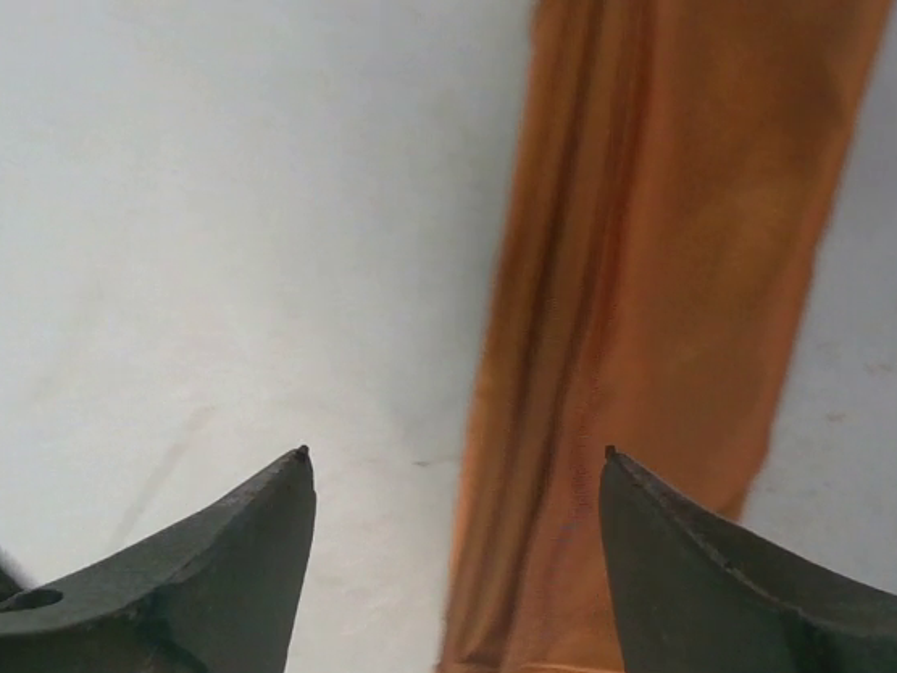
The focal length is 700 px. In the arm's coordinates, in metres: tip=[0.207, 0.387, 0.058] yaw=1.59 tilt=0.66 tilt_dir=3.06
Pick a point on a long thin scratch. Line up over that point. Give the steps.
Long thin scratch: pixel (197, 420)
Going straight down, the gripper lands at: (441, 406)
Gap right in the picture: about -0.067 m
Gap up in the picture: about -0.003 m
Picture right, in the arm's axes = (cos(yaw), sin(yaw)) = (cos(1.59), sin(1.59)) = (-0.019, 1.000)
Picture up, in the arm's axes = (-sin(yaw), cos(yaw)) = (-1.000, -0.019)
Move = gap right * picture right + gap up * picture up = -0.067 * (-0.019, 1.000) + (-0.003) * (-1.000, -0.019) = (0.004, -0.067) m
Goal = tip + move = (0.207, 0.387) + (0.004, -0.067) = (0.211, 0.320) m
Length of the move = sqrt(0.004^2 + (-0.067)^2) = 0.067 m
Already lined up (within 0.02 m)? 0.067 >= 0.02, so no
